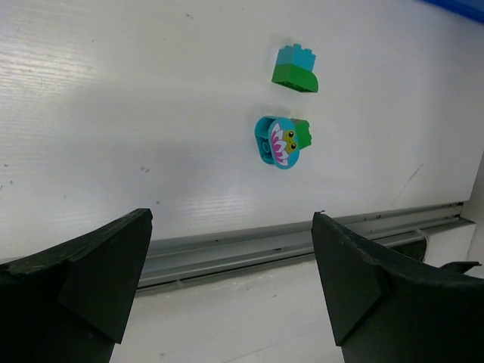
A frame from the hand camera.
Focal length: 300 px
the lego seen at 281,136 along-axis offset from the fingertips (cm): 18.0
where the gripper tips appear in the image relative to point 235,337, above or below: above
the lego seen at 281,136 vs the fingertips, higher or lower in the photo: higher
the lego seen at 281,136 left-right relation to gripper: right
